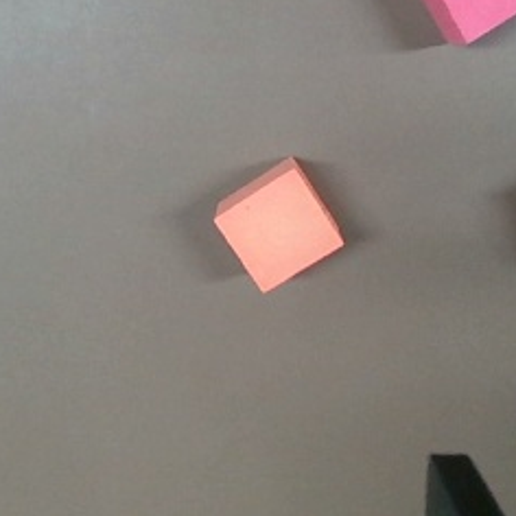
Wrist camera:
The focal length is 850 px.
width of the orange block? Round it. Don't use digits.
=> six centimetres
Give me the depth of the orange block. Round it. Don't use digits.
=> fifty-four centimetres
